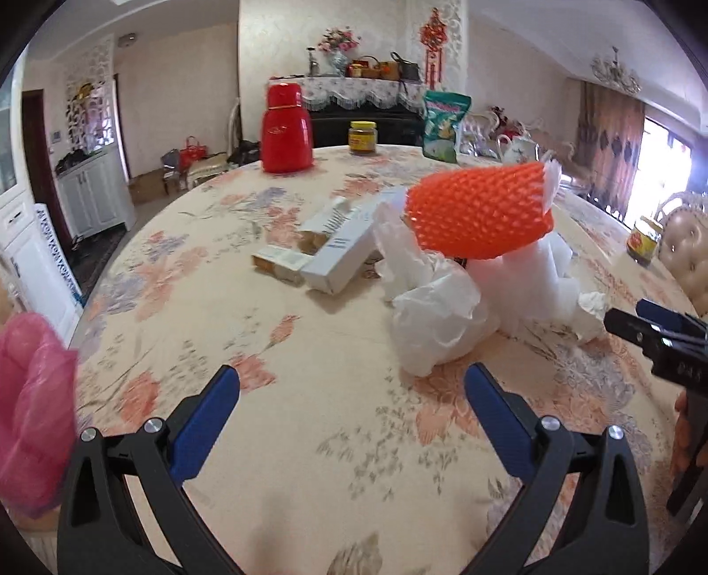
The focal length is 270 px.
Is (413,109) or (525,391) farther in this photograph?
(413,109)

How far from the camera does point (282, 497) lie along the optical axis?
119 millimetres

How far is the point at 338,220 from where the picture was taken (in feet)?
0.98

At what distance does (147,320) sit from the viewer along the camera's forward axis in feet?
0.73

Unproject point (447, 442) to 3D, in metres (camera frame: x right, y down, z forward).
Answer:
(0.060, 0.096, 0.148)

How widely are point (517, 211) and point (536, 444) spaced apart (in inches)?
5.74

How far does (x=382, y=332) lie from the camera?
22.4 centimetres

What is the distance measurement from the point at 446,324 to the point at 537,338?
0.427 ft

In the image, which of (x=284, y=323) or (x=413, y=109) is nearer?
(x=284, y=323)

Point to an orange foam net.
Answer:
[479, 210]

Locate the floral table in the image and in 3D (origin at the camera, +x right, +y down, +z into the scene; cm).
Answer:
(309, 442), at (-2.7, 9.4, 15.0)

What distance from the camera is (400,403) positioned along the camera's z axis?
17.2cm

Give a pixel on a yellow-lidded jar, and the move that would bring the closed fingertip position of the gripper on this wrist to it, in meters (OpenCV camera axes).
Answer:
[363, 137], offset (0.032, -0.507, 0.611)

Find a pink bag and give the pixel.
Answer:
(31, 406)

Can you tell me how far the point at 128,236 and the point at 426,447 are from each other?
3.16 metres

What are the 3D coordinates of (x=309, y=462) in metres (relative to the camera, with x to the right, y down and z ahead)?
(-0.026, 0.102, 0.139)

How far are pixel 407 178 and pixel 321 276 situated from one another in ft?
1.51

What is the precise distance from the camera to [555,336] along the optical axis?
0.706 feet

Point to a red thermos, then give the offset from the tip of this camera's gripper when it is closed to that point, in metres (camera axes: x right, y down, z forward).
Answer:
[285,128], offset (-0.161, -0.423, 0.425)

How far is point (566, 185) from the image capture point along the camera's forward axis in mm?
2924

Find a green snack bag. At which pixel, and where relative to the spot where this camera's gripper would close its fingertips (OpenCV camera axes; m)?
(444, 126), offset (0.288, -0.552, 0.576)

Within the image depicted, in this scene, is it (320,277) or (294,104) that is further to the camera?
(294,104)

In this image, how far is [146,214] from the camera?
8.322 ft
